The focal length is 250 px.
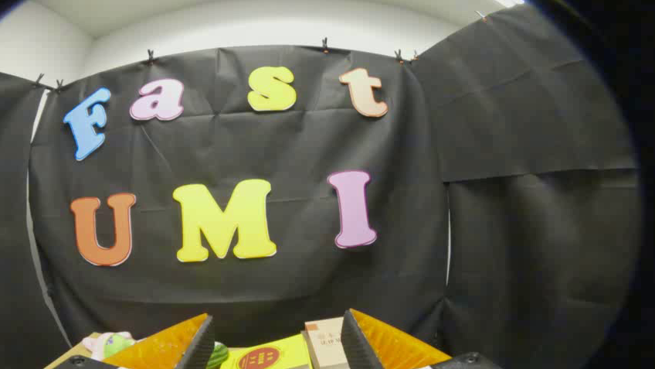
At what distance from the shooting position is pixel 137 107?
0.725 meters

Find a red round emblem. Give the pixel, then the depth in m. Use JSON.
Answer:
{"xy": [265, 361], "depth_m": 0.485}

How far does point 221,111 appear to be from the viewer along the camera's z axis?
2.717 feet

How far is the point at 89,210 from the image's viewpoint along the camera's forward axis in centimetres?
60.0

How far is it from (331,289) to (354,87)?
0.929 meters

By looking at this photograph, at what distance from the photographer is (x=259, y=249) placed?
777mm

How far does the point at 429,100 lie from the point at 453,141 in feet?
0.869

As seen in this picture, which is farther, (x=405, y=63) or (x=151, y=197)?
(x=405, y=63)

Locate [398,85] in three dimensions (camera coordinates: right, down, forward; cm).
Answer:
(35.8, -54.0, 105.9)

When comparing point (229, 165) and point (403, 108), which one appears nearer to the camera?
point (229, 165)

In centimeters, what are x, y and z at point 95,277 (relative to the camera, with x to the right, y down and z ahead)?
(-84.5, 36.8, 54.9)

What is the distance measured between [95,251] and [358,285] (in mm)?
1018

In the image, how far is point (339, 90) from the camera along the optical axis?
0.985 m

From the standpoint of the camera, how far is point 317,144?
0.900m

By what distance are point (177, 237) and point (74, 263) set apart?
19.94 inches

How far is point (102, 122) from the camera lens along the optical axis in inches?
26.11

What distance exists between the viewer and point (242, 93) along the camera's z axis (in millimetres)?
861

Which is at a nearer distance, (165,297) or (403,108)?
(165,297)
